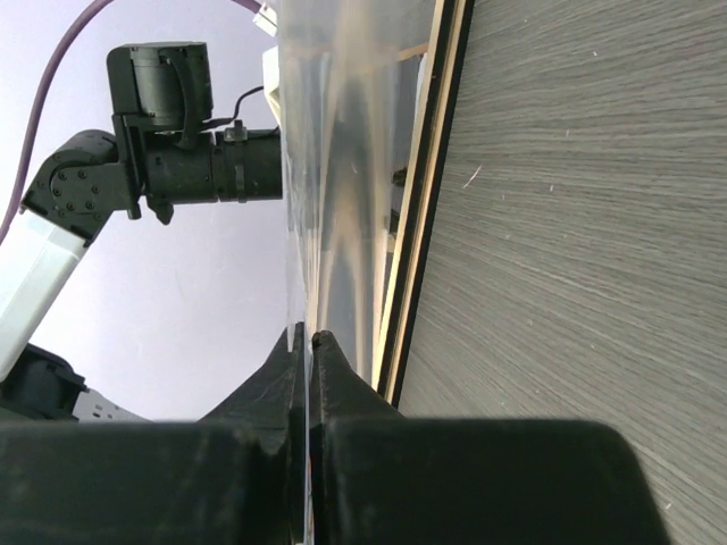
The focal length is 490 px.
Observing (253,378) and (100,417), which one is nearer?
(253,378)

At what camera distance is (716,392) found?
0.173m

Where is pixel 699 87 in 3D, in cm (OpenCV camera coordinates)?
(12.0, -6.6, 18.6)

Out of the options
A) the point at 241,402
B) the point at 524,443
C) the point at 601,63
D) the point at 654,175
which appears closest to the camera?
the point at 524,443

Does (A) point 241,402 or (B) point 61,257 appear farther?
(B) point 61,257

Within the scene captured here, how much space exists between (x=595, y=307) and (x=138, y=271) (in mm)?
720

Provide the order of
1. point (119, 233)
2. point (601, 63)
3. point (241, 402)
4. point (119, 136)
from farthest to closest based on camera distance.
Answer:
point (119, 233) > point (119, 136) > point (601, 63) > point (241, 402)

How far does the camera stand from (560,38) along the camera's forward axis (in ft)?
0.850

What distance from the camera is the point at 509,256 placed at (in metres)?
0.290

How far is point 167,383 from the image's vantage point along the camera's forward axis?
84.0 centimetres

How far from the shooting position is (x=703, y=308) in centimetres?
17.9

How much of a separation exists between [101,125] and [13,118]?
0.394 ft

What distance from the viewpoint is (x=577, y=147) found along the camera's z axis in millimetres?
243

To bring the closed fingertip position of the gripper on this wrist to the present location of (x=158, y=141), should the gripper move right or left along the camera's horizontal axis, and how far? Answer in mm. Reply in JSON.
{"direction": "left", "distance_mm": 138}

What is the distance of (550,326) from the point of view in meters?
0.254

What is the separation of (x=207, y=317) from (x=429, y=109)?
1.920 ft

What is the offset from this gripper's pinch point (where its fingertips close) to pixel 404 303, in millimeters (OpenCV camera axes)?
(50, 6, 265)

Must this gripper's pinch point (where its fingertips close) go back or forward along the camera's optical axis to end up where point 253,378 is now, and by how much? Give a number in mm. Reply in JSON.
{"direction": "back", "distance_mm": 50}

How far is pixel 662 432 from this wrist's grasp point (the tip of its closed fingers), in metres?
0.139

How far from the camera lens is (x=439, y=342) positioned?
0.370 m

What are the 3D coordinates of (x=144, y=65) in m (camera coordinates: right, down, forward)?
(-0.151, -0.143, 0.326)

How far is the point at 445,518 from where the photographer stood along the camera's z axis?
3.1 centimetres

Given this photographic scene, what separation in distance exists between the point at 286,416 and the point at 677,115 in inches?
7.51

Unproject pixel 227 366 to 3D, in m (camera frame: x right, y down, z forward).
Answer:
(-0.244, 0.168, 0.862)

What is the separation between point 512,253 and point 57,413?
44.3cm

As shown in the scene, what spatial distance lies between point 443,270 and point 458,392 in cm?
8.8
